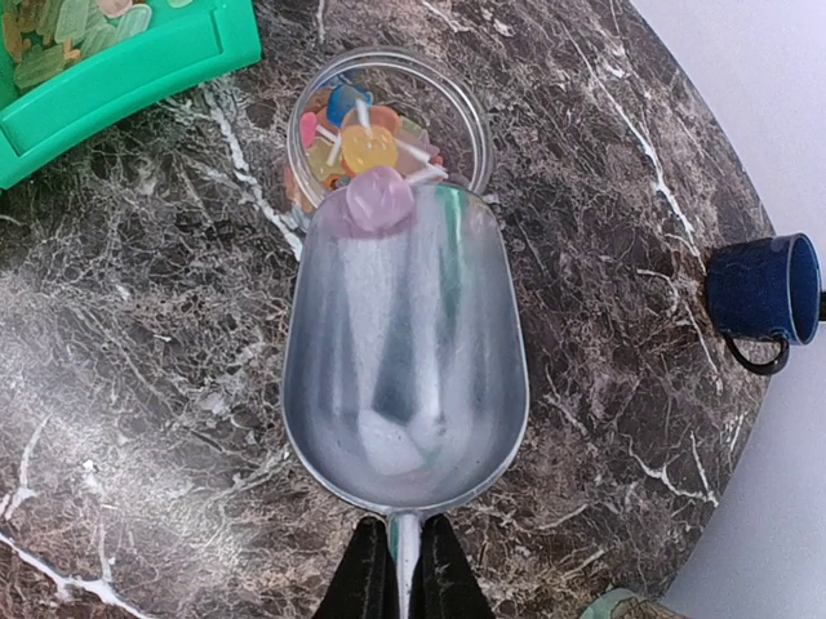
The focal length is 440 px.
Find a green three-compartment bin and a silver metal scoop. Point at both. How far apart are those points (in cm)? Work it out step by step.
Green three-compartment bin: pixel (194, 44), depth: about 13.1 cm
Silver metal scoop: pixel (405, 393), depth: about 9.9 cm
Offset across the image: about 14.0 cm
Depth offset = 13.1 - 9.9 = 3.2 cm
Straight-line distance = sqrt(offset across the image^2 + depth offset^2) = sqrt(14.0^2 + 3.2^2) = 14.4 cm
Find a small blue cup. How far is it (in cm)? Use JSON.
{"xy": [764, 295], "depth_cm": 25.6}
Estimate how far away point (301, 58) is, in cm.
20.9
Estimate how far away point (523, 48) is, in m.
0.26
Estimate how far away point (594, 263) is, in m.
0.27
